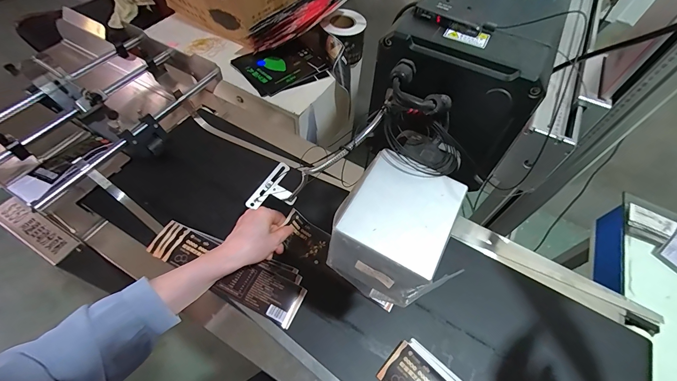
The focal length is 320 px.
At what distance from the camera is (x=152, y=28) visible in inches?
39.86

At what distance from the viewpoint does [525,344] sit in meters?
0.476

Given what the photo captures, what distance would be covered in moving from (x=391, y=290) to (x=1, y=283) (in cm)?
143.3

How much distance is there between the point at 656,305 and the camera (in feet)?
2.002

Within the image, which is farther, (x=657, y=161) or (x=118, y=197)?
(x=657, y=161)

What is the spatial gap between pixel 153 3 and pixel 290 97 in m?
0.719

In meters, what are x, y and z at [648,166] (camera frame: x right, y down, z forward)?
(1.040, -0.081, 1.057)

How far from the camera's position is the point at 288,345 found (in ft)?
1.530

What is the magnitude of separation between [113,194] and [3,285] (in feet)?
3.176

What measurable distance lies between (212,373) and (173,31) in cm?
108.3

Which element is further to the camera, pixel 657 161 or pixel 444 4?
pixel 657 161

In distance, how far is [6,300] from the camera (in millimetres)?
1061

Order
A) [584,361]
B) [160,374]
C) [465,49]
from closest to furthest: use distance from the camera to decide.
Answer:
[465,49], [584,361], [160,374]

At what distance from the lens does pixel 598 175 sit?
117.9cm

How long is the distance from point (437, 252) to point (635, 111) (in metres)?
0.450

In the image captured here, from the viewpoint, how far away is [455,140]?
37.2 centimetres

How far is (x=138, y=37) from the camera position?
0.714 metres

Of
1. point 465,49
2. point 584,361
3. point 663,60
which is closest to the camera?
point 465,49

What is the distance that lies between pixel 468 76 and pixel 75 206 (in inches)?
26.09

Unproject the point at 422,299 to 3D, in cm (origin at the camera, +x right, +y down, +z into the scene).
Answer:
(13.6, 17.8, 51.2)

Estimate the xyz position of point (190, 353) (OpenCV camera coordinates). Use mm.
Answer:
(-465, 513, 990)

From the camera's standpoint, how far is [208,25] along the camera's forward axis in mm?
1040

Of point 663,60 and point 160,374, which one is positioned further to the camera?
point 160,374
